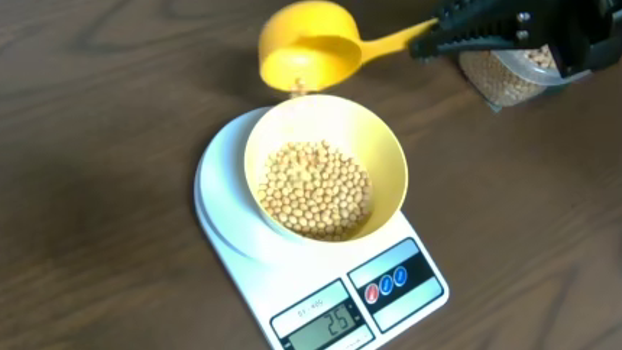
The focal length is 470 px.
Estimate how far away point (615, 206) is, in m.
0.454
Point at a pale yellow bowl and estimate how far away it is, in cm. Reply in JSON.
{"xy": [324, 168], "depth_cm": 37.9}
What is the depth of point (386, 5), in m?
0.509
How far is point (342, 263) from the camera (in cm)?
37.7
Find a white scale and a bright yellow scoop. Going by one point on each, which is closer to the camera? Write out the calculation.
White scale: pixel (323, 305), depth ≈ 36.6 cm
Bright yellow scoop: pixel (305, 45), depth ≈ 27.8 cm
Comparison: 27.8 < 36.6
Answer: bright yellow scoop
